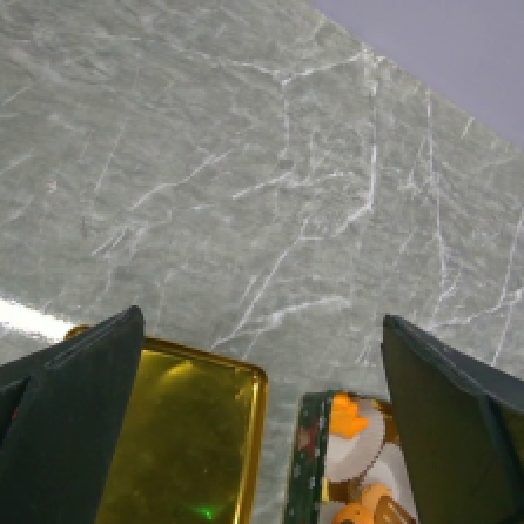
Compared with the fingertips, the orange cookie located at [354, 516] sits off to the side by 7.2 cm to the right.
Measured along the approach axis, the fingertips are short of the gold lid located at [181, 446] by 3.4 cm.
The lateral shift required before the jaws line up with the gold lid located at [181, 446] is 7.4 cm to the left.
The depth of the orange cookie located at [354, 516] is 37.6 cm.
